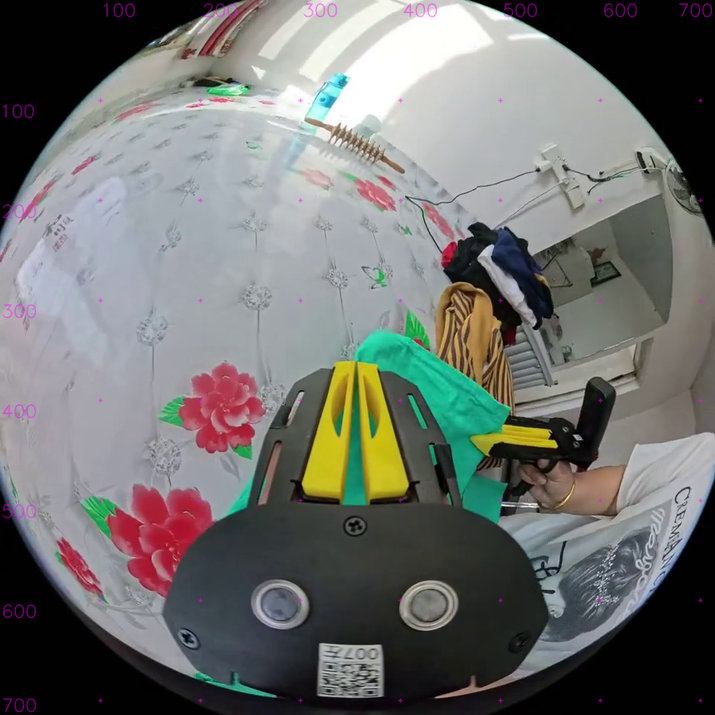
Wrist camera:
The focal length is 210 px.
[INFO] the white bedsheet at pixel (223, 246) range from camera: 7.5 in
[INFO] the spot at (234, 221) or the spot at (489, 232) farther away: the spot at (489, 232)
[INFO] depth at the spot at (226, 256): 7.4 in
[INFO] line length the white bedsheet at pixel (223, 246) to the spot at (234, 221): 2.0 in
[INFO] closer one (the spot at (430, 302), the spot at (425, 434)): the spot at (425, 434)
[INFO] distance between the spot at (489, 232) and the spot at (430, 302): 12.1 in
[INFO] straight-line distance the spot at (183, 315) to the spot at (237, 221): 5.9 in
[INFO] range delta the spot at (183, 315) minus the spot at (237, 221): -2.2 in
